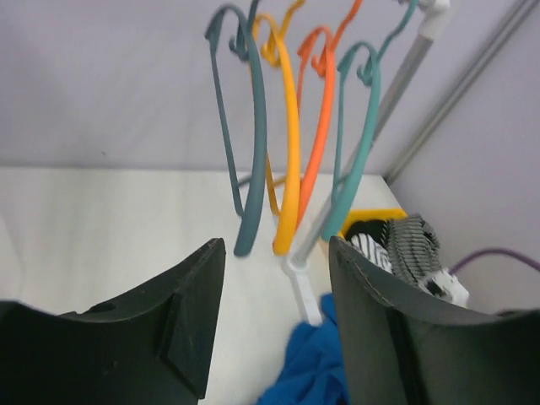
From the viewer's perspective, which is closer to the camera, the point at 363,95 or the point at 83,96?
the point at 83,96

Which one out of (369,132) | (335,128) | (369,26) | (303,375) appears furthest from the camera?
(335,128)

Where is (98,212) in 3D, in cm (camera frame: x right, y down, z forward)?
(-36.7, 1.9, 68.2)

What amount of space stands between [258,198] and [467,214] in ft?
2.631

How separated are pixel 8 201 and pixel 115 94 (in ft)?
0.970

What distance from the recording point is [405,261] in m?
0.745

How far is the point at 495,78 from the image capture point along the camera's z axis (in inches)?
30.89

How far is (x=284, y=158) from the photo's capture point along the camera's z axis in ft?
2.973

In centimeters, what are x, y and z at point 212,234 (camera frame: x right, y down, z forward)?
(-13.8, 7.1, 73.2)

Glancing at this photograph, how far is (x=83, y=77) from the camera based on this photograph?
0.594 meters

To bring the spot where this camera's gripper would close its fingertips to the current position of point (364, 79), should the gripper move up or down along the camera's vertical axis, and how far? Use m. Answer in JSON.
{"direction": "up", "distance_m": 0.161}

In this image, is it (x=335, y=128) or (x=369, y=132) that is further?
(x=335, y=128)

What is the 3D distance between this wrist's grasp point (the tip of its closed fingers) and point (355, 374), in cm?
6.4

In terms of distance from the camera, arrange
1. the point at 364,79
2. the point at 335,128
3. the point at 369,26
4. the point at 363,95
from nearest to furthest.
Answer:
the point at 364,79 < the point at 369,26 < the point at 363,95 < the point at 335,128

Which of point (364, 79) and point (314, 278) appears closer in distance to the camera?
point (364, 79)

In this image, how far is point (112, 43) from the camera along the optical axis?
565 millimetres

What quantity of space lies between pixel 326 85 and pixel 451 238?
0.770 meters

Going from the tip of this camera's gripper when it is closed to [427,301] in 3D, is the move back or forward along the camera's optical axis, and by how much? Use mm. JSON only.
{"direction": "back", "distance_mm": 71}

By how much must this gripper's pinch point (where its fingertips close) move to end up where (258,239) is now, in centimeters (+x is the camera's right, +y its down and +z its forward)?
(-3.7, 6.4, 61.5)

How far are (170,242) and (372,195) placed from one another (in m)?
0.614

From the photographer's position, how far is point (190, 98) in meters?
0.687

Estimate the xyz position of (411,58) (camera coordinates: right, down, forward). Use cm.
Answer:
(15.8, -16.7, 37.7)

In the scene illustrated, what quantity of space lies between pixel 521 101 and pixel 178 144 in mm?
789

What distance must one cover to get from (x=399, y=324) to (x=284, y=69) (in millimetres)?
276

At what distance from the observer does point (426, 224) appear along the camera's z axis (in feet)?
2.545

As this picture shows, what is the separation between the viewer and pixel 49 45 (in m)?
0.541

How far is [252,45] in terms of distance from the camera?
297mm
